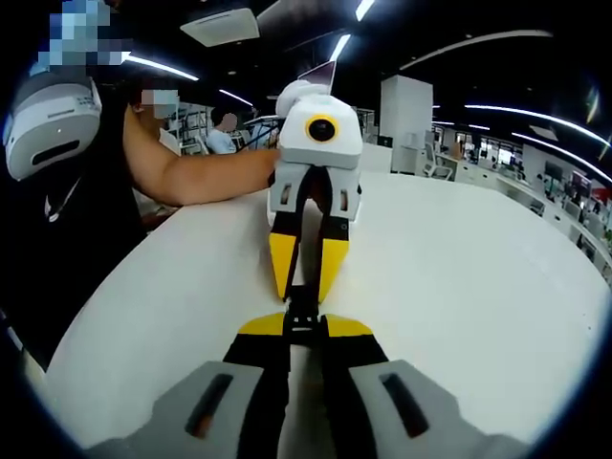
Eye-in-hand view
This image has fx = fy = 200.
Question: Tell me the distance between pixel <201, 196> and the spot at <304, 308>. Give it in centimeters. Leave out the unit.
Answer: 27.1

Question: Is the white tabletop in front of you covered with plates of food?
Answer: No, it isn't.

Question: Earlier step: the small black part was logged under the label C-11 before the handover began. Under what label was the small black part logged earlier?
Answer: It was logged under the label C-11.

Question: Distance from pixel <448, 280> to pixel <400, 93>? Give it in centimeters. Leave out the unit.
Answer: 488.0

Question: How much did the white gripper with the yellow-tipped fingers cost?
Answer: I can't tell its price from the photo.

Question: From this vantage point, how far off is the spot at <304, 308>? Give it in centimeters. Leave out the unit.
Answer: 13.3

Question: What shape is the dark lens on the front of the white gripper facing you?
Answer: Round

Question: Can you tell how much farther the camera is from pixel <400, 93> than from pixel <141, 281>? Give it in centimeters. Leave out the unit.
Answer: 325.9

